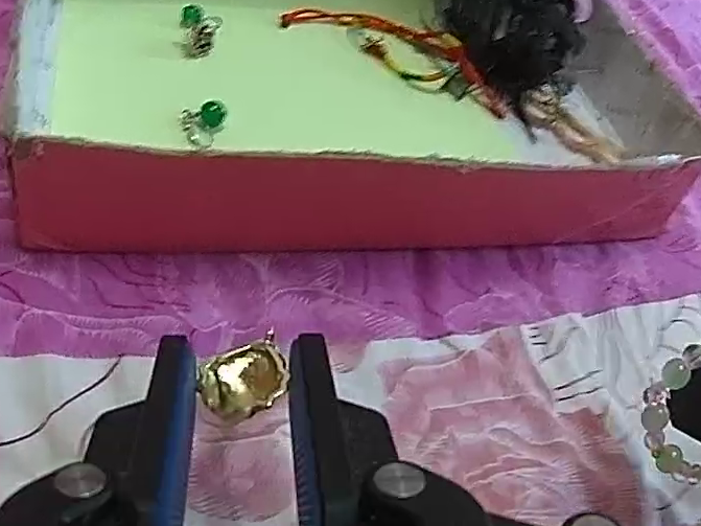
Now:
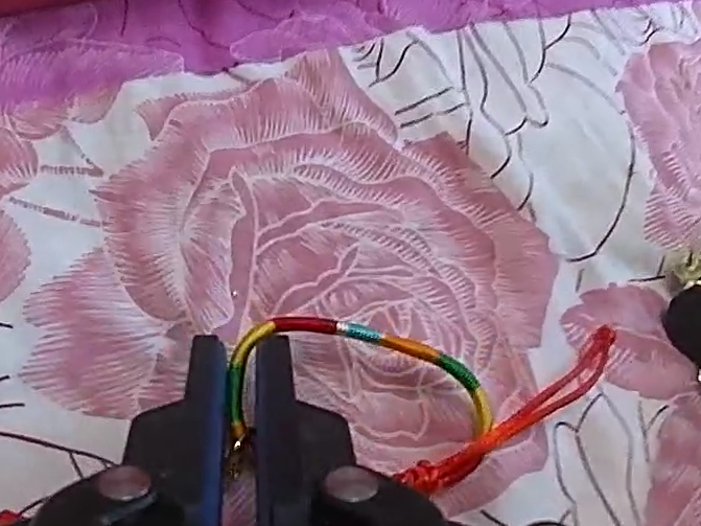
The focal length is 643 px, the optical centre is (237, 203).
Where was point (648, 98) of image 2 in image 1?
out of view
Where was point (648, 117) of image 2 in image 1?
out of view
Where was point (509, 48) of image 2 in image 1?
[637, 330]
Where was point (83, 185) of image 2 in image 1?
hidden
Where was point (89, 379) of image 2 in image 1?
out of view
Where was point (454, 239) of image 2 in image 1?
[587, 490]
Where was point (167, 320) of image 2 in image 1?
out of view
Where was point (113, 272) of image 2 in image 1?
hidden
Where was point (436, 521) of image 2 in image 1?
on the gripper
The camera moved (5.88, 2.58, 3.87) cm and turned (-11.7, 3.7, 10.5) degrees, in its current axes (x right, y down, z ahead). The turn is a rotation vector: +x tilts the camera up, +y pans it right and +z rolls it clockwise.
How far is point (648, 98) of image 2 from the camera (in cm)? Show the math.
In image 1: out of view, so can't triangulate
Estimated depth ≈ 18.4 cm
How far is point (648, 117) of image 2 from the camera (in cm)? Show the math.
In image 1: out of view, so can't triangulate
Estimated depth ≈ 17.9 cm
